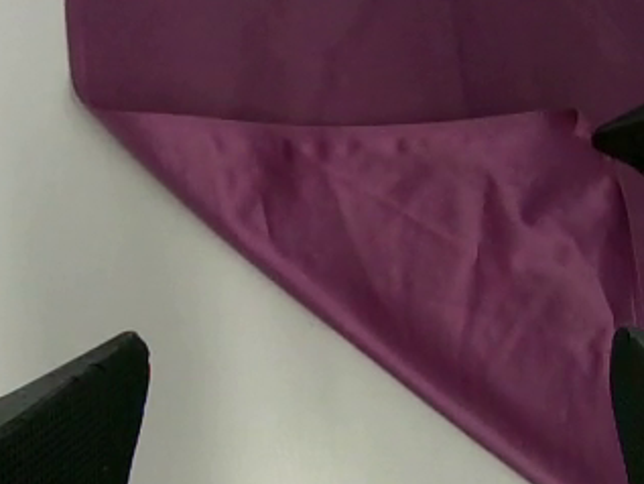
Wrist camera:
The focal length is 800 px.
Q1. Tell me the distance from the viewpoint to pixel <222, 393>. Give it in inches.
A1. About 17.0 inches from the camera.

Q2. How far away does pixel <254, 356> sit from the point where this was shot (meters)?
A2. Around 0.442 meters.

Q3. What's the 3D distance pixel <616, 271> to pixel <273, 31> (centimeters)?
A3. My estimate is 28.9 centimeters.

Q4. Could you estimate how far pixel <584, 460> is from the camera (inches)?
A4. Around 19.8 inches.

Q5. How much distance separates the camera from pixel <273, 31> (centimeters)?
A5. It's 49.6 centimeters away.

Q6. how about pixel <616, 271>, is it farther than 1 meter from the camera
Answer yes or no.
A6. no

